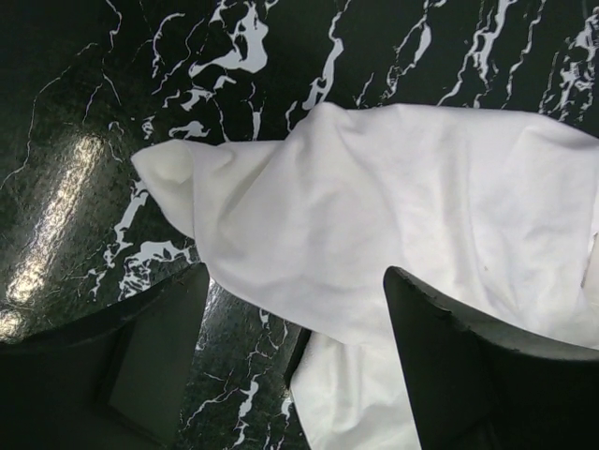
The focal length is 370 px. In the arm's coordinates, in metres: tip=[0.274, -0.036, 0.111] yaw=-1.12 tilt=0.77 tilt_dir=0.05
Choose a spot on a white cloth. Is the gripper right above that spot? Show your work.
White cloth: pixel (474, 201)
Spot straight below the gripper: (247, 236)
Offset right in the image ~ 0.196 m
Offset up in the image ~ 0.019 m
Image right, in the arm's axes = (cos(yaw), sin(yaw)) = (cos(-1.12), sin(-1.12)) = (0.436, -0.900)
Image up, in the arm's axes = (-sin(yaw), cos(yaw)) = (0.900, 0.436)
Move = offset right * image right + offset up * image up = 0.196 * (0.436, -0.900) + 0.019 * (0.900, 0.436) = (0.103, -0.168) m
Target = tip + move = (0.274, -0.036) + (0.103, -0.168) = (0.377, -0.204) m
Distance to move = sqrt(0.103**2 + (-0.168)**2) = 0.197 m
Lined up (within 0.02 m)? 0.197 >= 0.02, so no
